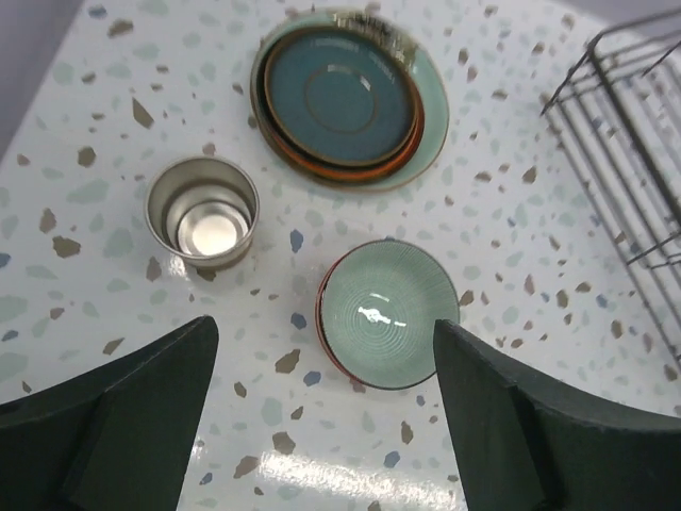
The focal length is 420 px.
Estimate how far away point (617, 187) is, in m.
0.48
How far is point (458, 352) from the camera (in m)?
0.12
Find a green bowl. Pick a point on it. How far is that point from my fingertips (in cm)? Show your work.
Where the fingertips would meet: pixel (324, 327), depth: about 14.8 cm
Green bowl: pixel (386, 295), depth: about 35.5 cm
Ahead = object depth - fingertip depth = 35.5 - 14.8 = 20.7 cm
Right of the fingertips: about 4.2 cm
Down from the fingertips: about 0.7 cm
Total distance = sqrt(ahead^2 + right^2 + down^2) = sqrt(20.7^2 + 4.2^2 + 0.7^2) = 21.1 cm
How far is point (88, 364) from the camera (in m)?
0.33
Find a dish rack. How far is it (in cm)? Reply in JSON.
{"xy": [587, 106], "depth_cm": 49.6}
